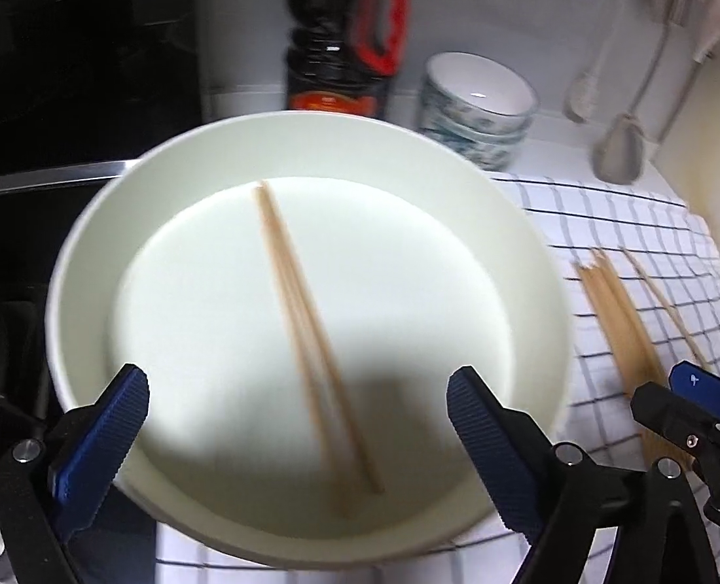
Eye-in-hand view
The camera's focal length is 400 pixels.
camera-to-spot at pixel (404, 0) minus camera-to-spot at pixel (395, 473)? Round it. Use a full sentence.
Along the optical axis, the spot at pixel (404, 0) is offset behind the spot at pixel (395, 473) by 5 cm.

Length of the straight line joining the spot at pixel (404, 0) and the spot at pixel (495, 284)? Round it. Use a full sentence.
From the spot at pixel (404, 0) to the spot at pixel (495, 284) it is 22 cm.

Could you tell me how far apart the spot at pixel (370, 112) and the spot at pixel (588, 228) really are? Round it. Use a full sentence.
The spot at pixel (588, 228) lies at a distance from the spot at pixel (370, 112) of about 26 cm.

Is the spot at pixel (588, 228) or the spot at pixel (370, 112) the nearer one? Use a full sentence.
Comparing the spot at pixel (588, 228) with the spot at pixel (370, 112), the nearer to the camera is the spot at pixel (370, 112).

distance from camera to the spot at pixel (522, 212)? Round it. Use a full sentence.
The spot at pixel (522, 212) lies at roughly 25 cm from the camera.

Distance of the spot at pixel (578, 428) relative to the spot at pixel (395, 473)? Round it. Use a full sentence.
In the real scene, the spot at pixel (395, 473) and the spot at pixel (578, 428) are separated by 15 cm, point to point.

From where this photo was taken, how far away is the spot at pixel (495, 284)? Round it. Use a full sentence.
The photo places the spot at pixel (495, 284) at a depth of 28 cm.

